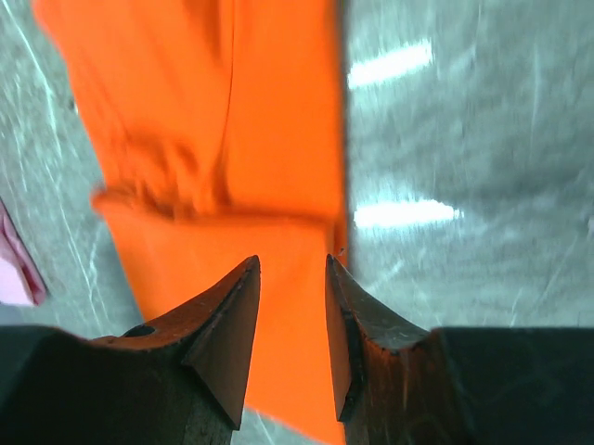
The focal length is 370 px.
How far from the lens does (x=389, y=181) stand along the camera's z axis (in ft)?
0.598

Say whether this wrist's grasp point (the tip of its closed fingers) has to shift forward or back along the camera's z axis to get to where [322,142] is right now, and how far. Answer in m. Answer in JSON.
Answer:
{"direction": "forward", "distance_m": 0.042}

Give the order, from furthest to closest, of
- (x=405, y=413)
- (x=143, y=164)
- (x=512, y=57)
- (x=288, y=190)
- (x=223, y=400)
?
1. (x=143, y=164)
2. (x=288, y=190)
3. (x=512, y=57)
4. (x=223, y=400)
5. (x=405, y=413)

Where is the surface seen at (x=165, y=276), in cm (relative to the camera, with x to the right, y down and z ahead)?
(-12.4, 5.0, 32.5)

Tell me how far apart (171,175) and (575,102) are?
0.782 ft

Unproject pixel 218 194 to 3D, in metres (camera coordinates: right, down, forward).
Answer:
(-0.058, -0.018, 0.247)

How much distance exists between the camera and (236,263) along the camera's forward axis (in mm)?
263

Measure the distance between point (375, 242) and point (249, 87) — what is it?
10.9 cm

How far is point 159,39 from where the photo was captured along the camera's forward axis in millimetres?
222

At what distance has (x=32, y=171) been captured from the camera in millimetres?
403

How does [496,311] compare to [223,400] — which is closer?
[223,400]

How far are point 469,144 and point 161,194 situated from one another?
0.220 meters

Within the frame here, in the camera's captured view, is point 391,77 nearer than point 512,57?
No

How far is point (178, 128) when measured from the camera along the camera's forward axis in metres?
0.244

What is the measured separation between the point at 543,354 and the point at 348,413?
0.054m

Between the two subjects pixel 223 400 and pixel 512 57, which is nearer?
pixel 223 400

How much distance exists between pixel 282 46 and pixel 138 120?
0.140m

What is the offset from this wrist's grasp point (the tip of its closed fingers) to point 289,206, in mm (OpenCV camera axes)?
(-4, -27, 69)

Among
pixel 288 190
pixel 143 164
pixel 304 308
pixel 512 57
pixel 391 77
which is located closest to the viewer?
pixel 512 57

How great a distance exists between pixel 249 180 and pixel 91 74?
16.3cm

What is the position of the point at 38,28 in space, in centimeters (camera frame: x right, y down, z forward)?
(-21.7, -15.7, 29.5)

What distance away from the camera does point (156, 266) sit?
1.069 ft

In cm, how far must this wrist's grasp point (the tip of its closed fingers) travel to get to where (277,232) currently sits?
7.9

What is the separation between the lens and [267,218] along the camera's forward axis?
23.0 cm

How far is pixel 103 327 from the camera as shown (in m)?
0.469

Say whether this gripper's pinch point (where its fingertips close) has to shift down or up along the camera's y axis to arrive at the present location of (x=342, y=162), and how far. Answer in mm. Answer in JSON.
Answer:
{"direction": "up", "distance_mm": 49}

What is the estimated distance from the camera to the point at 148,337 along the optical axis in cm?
6.9
